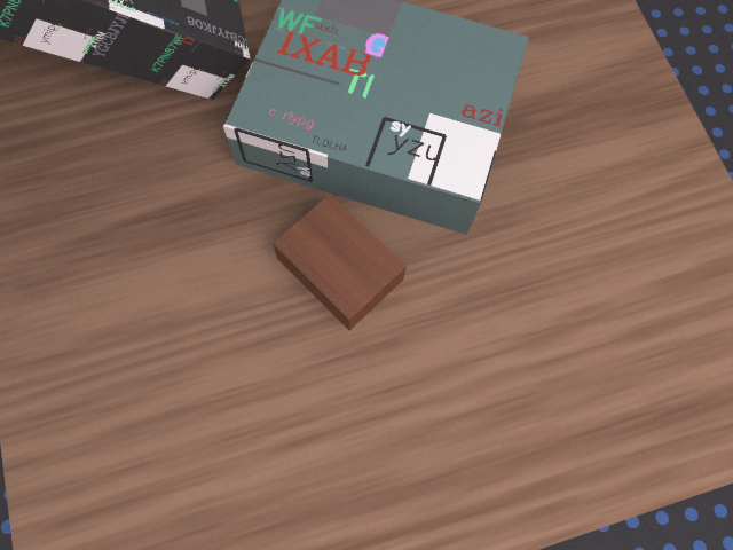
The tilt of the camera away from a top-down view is 19 degrees.
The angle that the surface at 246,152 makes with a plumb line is 0 degrees.
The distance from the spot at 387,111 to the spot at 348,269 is 6.9 cm.
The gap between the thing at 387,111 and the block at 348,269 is 0.8 cm.
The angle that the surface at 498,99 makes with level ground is 0 degrees.
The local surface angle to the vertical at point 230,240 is 90 degrees.
